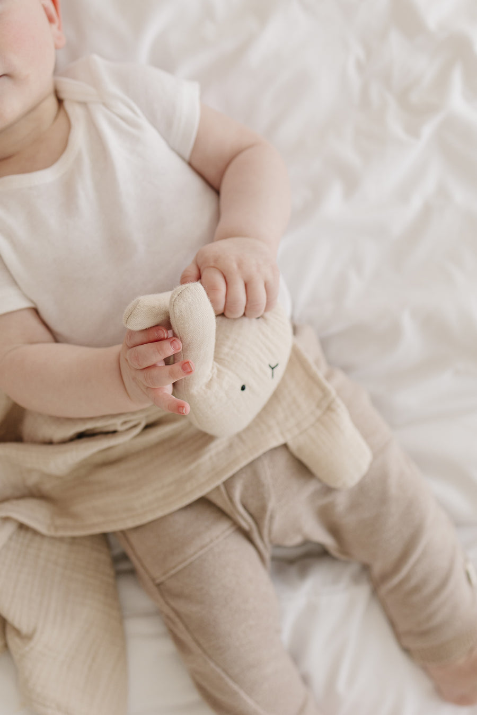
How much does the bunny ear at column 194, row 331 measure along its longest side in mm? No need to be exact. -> about 68 mm
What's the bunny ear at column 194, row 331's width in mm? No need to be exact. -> about 27 mm
